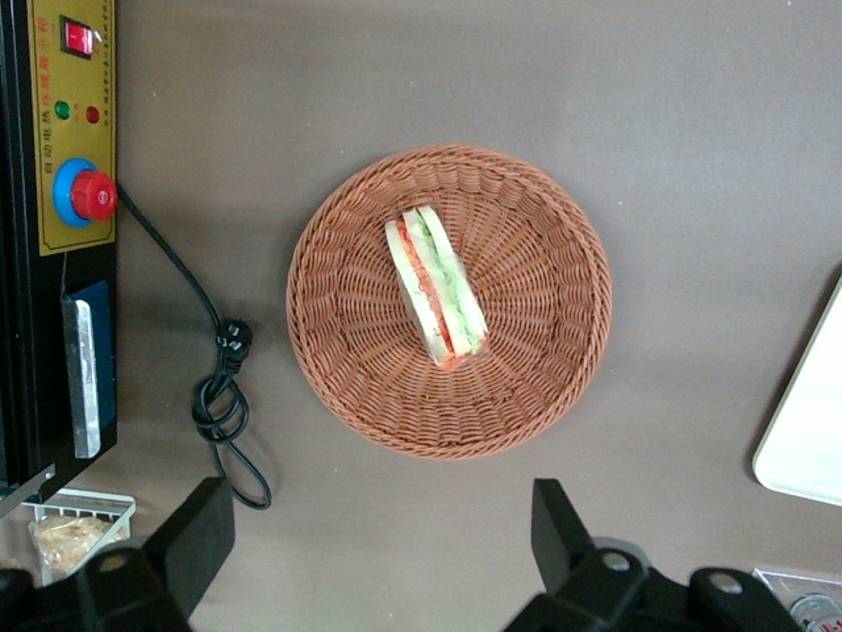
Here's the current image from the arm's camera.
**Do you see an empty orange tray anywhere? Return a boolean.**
false

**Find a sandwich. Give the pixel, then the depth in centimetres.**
(437,285), 41.8 centimeters

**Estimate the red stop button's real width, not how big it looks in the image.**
Maybe 3.7 centimeters.

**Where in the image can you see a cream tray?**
(805,449)

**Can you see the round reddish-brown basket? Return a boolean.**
true

